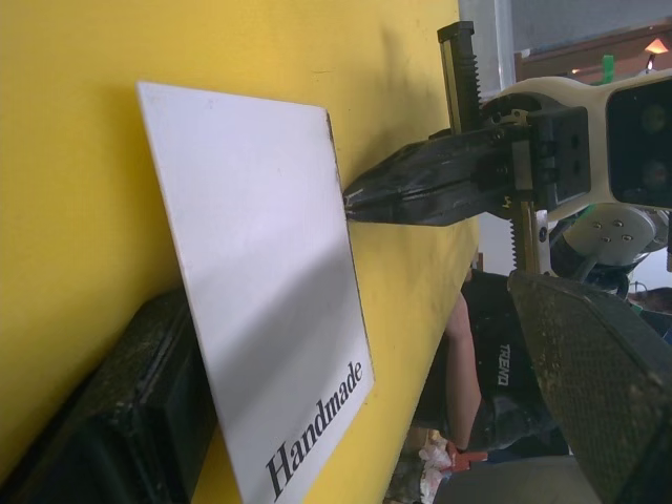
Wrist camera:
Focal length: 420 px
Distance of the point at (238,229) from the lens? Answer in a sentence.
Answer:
The camera is 7.4 centimeters from the point at (238,229).
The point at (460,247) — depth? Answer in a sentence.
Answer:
The depth is 31.6 centimeters.
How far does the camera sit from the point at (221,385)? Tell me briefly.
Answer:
6.7 centimeters or so.
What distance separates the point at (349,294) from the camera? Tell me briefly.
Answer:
Approximately 11.0 centimeters.
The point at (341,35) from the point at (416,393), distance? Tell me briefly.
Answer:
16.1 centimeters
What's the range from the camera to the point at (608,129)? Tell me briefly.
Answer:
14.2 centimeters or so.
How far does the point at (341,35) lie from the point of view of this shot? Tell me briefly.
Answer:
Roughly 13.9 centimeters from the viewpoint.
